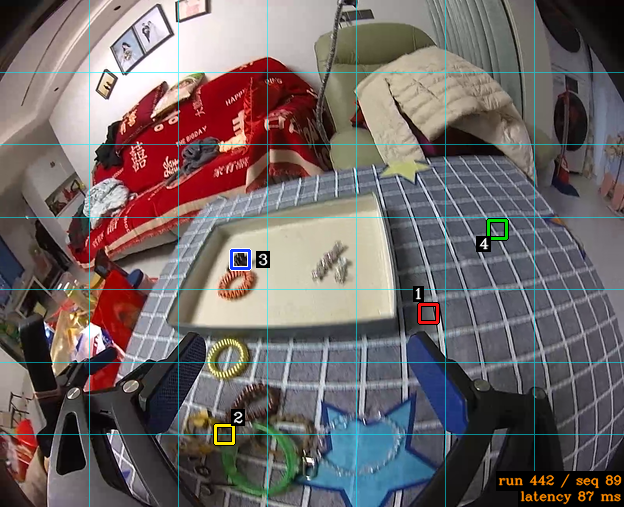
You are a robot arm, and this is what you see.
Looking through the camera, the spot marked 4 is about 10 inches away.
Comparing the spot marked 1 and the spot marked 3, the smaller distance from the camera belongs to the spot marked 1.
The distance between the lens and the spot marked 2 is 8 inches.
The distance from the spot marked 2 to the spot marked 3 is 10 inches.
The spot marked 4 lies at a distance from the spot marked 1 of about 7 inches.
